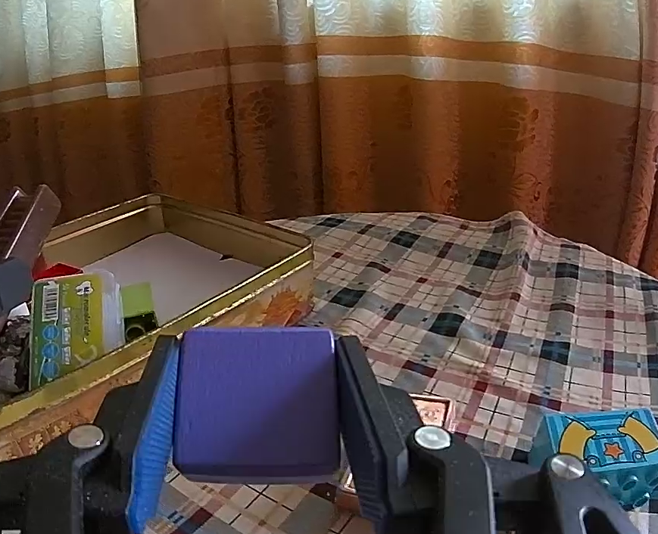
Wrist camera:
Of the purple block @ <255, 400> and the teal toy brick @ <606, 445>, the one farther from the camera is the teal toy brick.
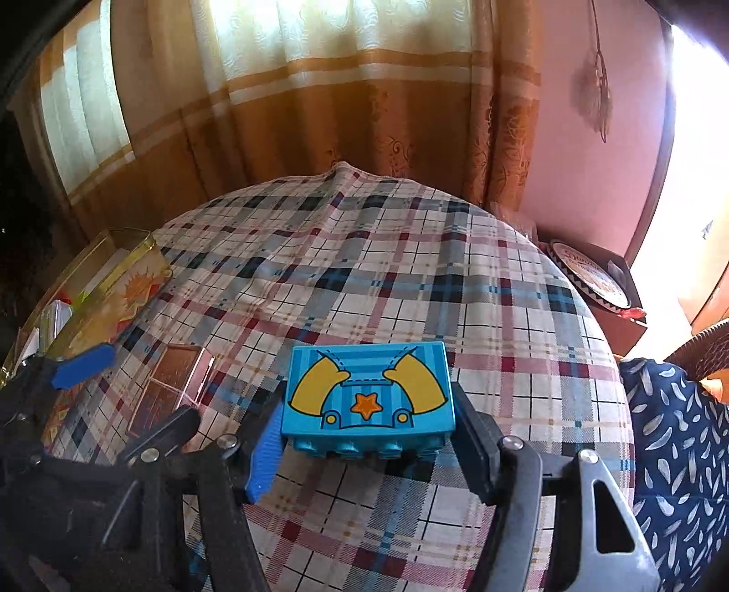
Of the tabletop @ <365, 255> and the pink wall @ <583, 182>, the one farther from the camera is the pink wall.
